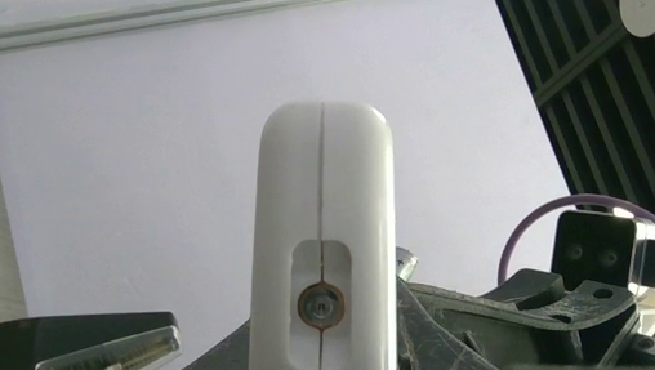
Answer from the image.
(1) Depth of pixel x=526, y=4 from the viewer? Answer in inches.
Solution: 122.4 in
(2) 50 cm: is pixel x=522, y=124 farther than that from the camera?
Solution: yes
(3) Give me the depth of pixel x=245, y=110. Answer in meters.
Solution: 0.965 m
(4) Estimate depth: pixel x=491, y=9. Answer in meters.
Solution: 1.126 m
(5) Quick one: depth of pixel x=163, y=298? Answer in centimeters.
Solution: 84.3 cm
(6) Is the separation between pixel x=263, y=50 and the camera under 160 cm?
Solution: yes
